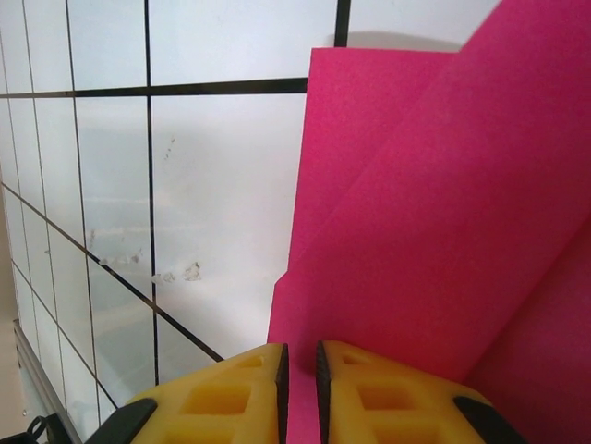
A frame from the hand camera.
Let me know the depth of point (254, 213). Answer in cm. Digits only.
11.5
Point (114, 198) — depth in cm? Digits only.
19.6
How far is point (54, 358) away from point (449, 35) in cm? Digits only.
43.9
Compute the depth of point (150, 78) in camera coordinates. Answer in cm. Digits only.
15.0
